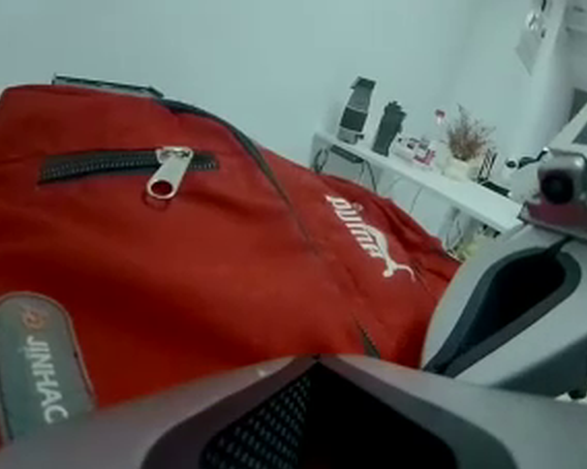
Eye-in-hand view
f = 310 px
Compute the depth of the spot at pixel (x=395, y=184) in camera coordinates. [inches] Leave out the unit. 59.5
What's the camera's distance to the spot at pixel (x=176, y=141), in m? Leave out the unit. 0.176
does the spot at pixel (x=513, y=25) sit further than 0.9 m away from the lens Yes
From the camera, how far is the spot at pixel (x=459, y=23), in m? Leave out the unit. 1.355
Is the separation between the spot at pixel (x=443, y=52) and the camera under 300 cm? Yes
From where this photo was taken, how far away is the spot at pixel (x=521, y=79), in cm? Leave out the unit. 169.2
